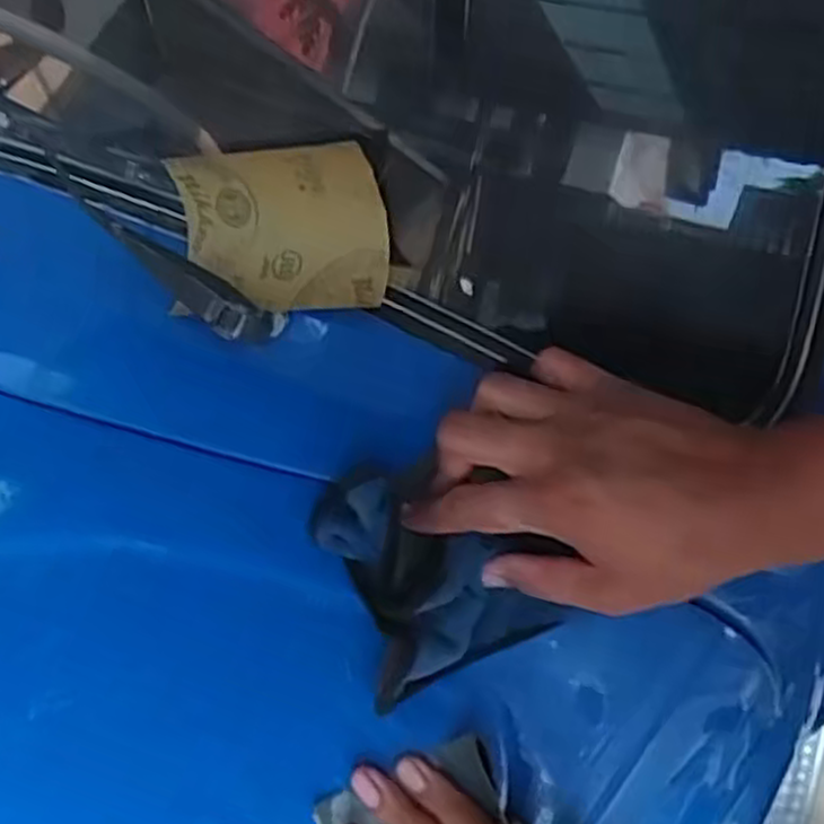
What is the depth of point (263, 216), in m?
0.494
